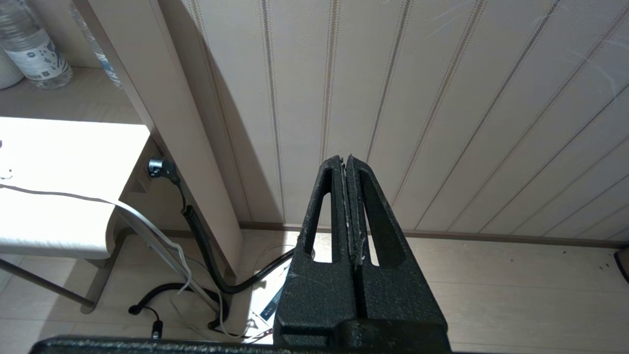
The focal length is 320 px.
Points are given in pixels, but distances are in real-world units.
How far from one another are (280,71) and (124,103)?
12.03 inches

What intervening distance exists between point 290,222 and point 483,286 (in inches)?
28.80

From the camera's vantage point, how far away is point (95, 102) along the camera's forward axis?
567 mm

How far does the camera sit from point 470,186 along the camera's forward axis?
3.058 feet

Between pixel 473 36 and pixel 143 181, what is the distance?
2.068 ft

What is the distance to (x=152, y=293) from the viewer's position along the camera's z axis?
1.11 metres

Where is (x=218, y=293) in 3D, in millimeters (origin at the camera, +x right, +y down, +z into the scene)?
(-326, 384, 1063)

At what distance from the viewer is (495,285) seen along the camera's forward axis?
1105 millimetres

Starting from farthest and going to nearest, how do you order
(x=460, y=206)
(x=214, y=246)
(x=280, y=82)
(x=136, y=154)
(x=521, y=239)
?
(x=521, y=239)
(x=460, y=206)
(x=214, y=246)
(x=280, y=82)
(x=136, y=154)

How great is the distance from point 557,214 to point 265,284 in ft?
3.38

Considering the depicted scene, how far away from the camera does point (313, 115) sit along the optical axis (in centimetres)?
76.3

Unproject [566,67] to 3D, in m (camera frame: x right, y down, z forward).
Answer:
(0.490, -0.218, 0.600)

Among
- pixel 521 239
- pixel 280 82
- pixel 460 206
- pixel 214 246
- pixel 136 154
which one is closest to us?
pixel 136 154

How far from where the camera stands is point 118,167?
0.48 metres

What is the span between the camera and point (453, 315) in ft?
3.47

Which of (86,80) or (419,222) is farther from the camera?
(419,222)

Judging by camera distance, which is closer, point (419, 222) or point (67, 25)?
point (67, 25)

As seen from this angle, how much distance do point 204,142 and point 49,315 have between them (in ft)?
3.00

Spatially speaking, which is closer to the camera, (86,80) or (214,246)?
(86,80)

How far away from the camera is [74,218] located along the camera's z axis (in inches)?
17.04

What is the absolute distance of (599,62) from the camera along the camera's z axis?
587mm

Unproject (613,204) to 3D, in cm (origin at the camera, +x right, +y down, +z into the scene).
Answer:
(95.4, 7.9, 98.5)

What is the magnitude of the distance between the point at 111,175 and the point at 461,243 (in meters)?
1.14
